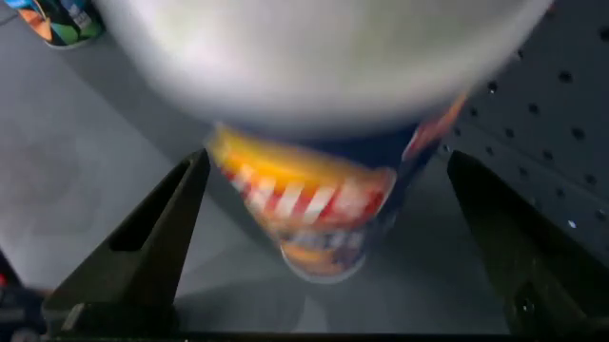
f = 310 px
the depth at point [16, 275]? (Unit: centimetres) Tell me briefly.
The depth is 22.9 cm.
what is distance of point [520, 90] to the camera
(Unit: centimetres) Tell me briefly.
The depth is 18.2 cm.
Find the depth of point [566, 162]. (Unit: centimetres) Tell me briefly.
19.2 cm.
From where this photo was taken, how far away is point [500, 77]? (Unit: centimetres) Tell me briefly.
It's about 18.4 cm away.
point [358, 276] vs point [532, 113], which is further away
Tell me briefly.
Probably point [358, 276].
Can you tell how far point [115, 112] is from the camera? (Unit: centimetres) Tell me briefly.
Looks like 29.8 cm.
